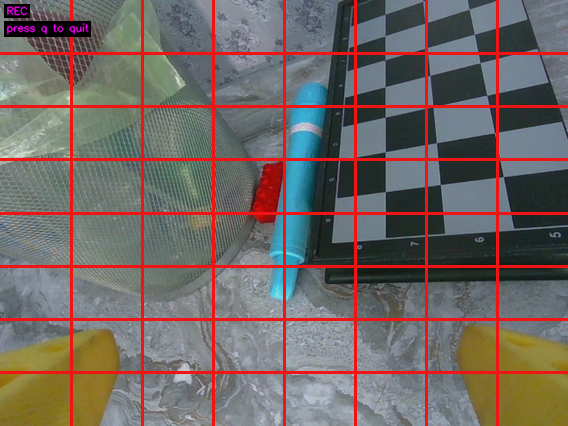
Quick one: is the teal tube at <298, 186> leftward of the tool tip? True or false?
false
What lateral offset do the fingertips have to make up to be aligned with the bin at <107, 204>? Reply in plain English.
In the left-right direction, the bin at <107, 204> is displaced from the claw by 5.0 in left.
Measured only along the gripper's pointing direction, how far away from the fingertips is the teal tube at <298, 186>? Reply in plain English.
Measured along the approach axis, the fingertips are short of the teal tube at <298, 186> by 9.2 in.
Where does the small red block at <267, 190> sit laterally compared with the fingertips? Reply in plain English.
The side offset from the fingertips to the small red block at <267, 190> works out to 0.7 in left.
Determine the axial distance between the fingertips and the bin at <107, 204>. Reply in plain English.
The along-axis distance from the fingertips to the bin at <107, 204> works out to 6.2 in.
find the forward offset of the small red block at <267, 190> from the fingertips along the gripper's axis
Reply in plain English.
The forward distance from the fingertips along the gripper's axis to the small red block at <267, 190> is 10.4 in.
